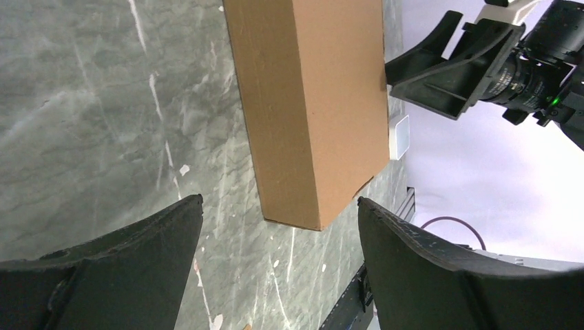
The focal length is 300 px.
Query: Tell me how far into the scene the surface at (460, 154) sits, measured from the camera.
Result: around 68.8 centimeters
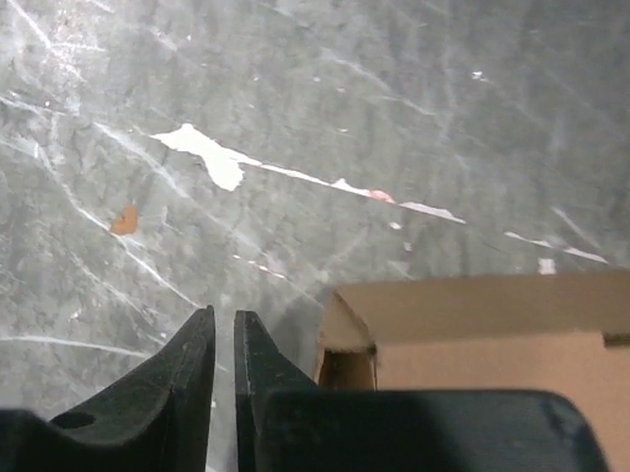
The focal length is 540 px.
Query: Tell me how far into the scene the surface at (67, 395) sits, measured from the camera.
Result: around 18.9 centimeters
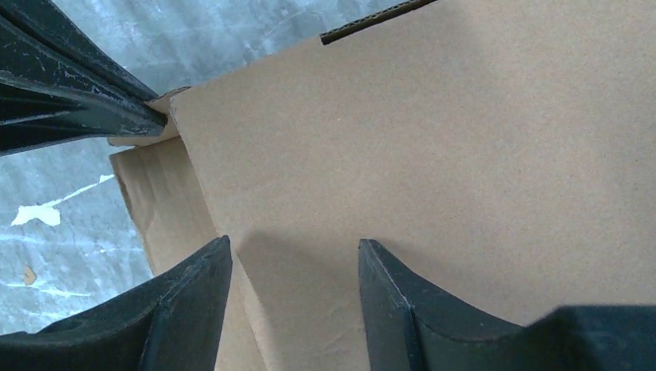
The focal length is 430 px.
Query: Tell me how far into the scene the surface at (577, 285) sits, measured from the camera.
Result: around 14.0 centimeters
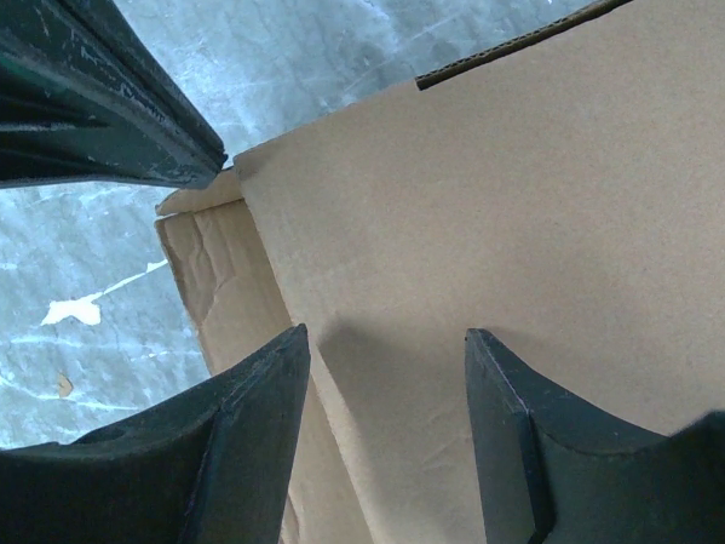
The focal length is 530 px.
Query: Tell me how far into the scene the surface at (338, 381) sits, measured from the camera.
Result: around 15.8 centimeters
